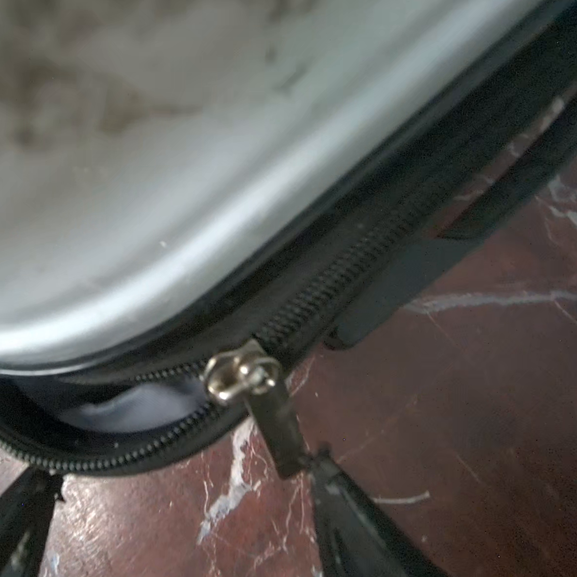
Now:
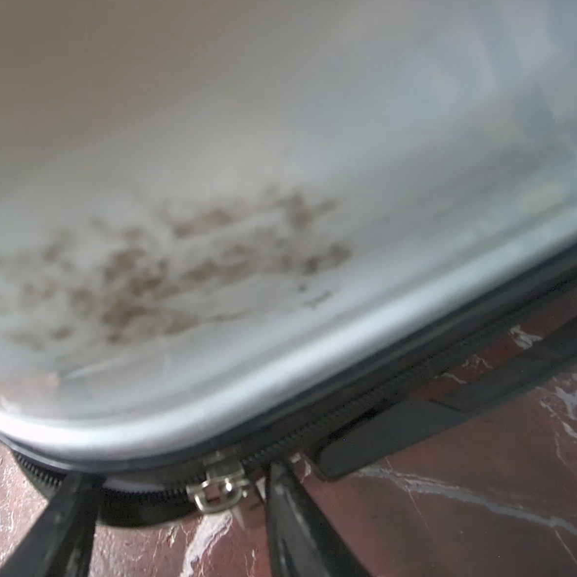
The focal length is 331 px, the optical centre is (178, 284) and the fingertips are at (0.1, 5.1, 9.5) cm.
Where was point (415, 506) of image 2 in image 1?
[435, 324]
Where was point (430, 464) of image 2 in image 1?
[443, 283]
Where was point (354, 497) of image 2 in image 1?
[378, 338]
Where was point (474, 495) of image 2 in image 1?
[485, 296]
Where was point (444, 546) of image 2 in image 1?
[466, 348]
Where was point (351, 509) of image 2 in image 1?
[377, 348]
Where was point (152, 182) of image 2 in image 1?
out of view
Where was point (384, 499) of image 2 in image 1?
[407, 328]
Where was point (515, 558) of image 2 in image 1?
[526, 335]
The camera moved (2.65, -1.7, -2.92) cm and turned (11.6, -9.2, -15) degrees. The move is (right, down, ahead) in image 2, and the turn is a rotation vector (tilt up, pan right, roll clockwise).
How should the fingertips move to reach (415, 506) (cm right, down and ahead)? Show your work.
Match in image 1: (435, 324)
Lens distortion: small
With the camera's turn undone = (435, 324) rotated by (-11.6, 9.2, 15) degrees = (523, 498)
Parallax in x = 523 - 415 = 108 px
Pixels from centre = 523 - 178 = 345 px
Depth = (focal length * move right - pixels from centre * move ahead) / parallax = (331 * 2.65 - 345 * (-2.92)) / 108 = (877.15 - (-1007.4)) / 108 = 1884.55 / 108 = 17.4 cm
Right of the camera: about 12.5 cm
Down from the camera: about 10.9 cm
From the fingertips = (right, down, depth) - fingertips = (12.5, 10.9, 17.4) - (0.1, 5.1, 9.5) = (12.4, 5.8, 7.9) cm
Between the fingers? no
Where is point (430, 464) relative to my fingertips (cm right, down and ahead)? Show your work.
Match in image 1: (443, 283)
Lens distortion: small
With the camera's turn undone = (443, 283) rotated by (-11.6, 9.2, 15) degrees = (539, 448)
Parallax in x = 539 - 430 = 109 px
Pixels from centre = 539 - 178 = 361 px
Depth = (focal length * move right - pixels from centre * move ahead) / parallax = (331 * 2.65 - 361 * (-2.92)) / 109 = (877.15 - (-1054.12)) / 109 = 1931.27 / 109 = 17.7 cm
Right of the camera: about 13.6 cm
Down from the camera: about 9.0 cm
From the fingertips = (right, down, depth) - fingertips = (13.6, 9.0, 17.7) - (0.1, 5.1, 9.5) = (13.5, 3.9, 8.2) cm
Between the fingers? no
